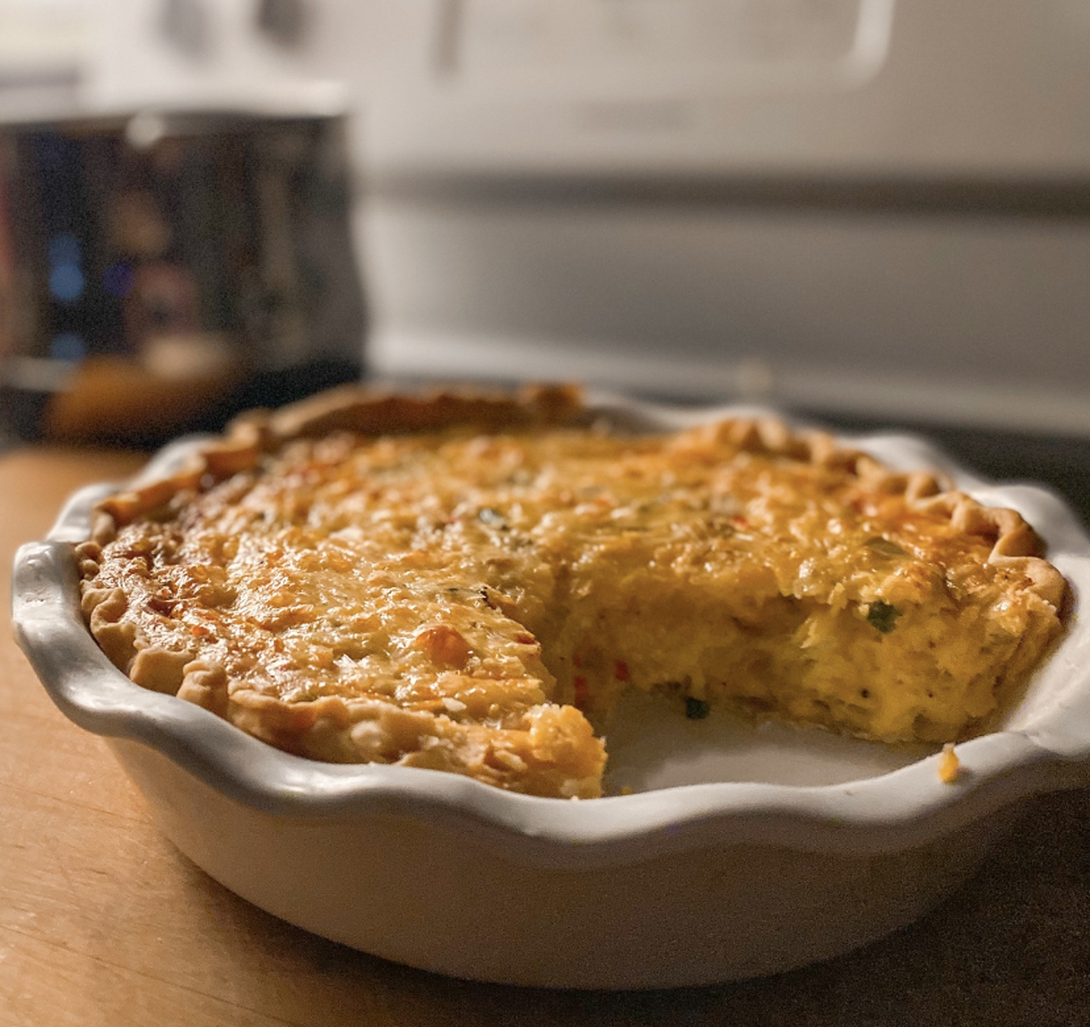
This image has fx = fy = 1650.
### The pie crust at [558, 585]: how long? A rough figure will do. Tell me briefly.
Roughly 9 inches at its longest.

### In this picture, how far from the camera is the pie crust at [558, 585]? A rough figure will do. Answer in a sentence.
It's 15 inches away.

